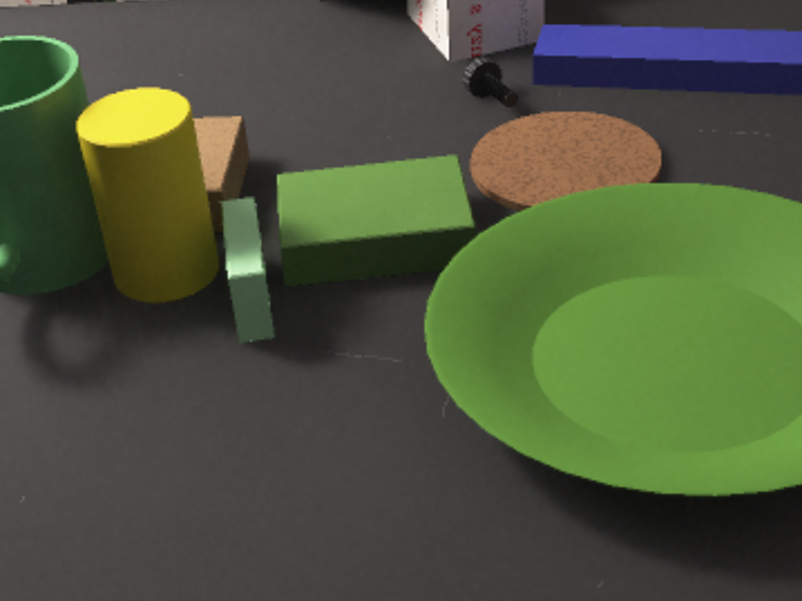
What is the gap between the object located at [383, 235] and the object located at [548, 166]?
10 mm
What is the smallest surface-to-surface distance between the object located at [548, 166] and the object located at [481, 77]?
9 mm
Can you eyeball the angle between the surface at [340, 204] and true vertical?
90°
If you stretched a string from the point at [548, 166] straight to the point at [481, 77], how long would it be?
79 mm
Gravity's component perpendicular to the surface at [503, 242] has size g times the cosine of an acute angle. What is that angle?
29°
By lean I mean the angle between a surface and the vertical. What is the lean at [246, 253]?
89°
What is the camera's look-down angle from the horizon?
36°
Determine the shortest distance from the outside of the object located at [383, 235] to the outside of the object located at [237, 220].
7 mm
